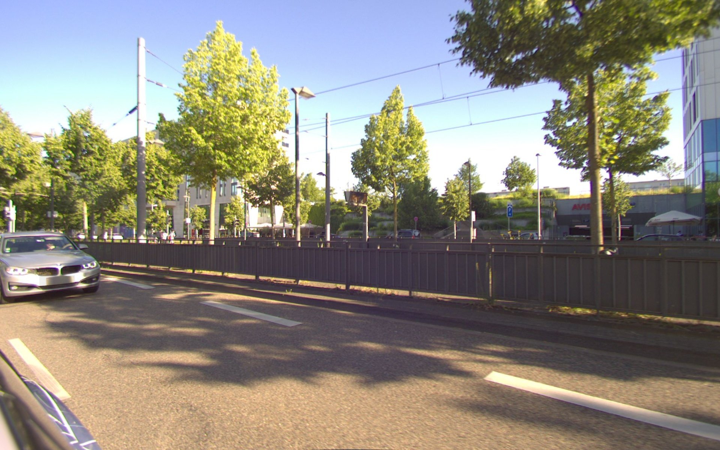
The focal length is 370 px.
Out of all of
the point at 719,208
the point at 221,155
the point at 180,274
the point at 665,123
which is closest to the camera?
the point at 221,155

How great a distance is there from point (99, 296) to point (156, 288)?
130 cm

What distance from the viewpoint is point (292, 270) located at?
852 cm

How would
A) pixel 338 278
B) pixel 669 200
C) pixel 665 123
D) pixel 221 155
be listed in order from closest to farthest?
1. pixel 338 278
2. pixel 221 155
3. pixel 665 123
4. pixel 669 200

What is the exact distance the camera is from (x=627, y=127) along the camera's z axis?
14.5 m

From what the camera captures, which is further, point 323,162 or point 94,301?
point 323,162

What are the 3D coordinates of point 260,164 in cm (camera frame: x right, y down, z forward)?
(-281, -171, 1115)

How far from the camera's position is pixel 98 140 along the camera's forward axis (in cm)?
1736

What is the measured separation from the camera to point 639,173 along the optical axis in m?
14.2

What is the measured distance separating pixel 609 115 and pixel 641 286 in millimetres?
2460

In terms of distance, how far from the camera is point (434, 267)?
6.40m

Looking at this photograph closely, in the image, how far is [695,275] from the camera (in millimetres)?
4445

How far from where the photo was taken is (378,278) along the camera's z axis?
705cm

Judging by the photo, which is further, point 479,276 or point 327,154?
point 327,154

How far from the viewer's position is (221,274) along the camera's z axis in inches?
418

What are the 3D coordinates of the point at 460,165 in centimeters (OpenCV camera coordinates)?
(1581, -834, 5560)

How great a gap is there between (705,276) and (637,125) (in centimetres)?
1105

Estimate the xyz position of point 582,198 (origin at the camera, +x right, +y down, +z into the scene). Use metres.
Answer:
(28.81, -3.07, 47.34)

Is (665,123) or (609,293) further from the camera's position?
(665,123)

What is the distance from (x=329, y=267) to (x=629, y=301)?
508 centimetres

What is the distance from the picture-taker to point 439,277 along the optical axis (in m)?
6.38

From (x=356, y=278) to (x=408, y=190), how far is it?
41.9 meters

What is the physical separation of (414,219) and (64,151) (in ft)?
110
